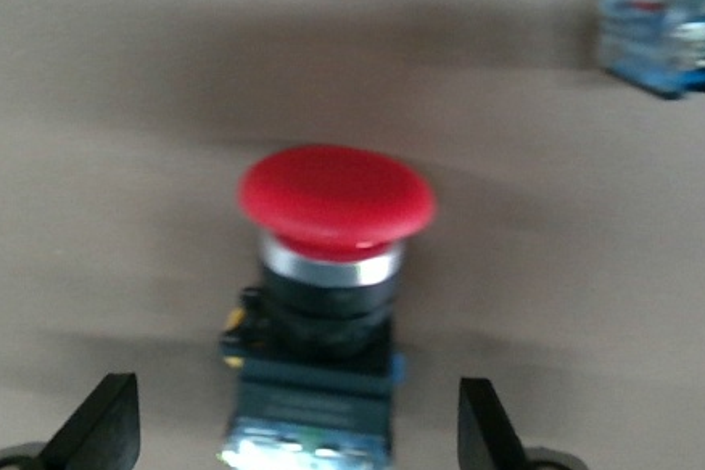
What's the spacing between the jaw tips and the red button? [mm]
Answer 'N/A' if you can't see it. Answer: 71
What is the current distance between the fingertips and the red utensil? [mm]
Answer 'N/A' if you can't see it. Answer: N/A
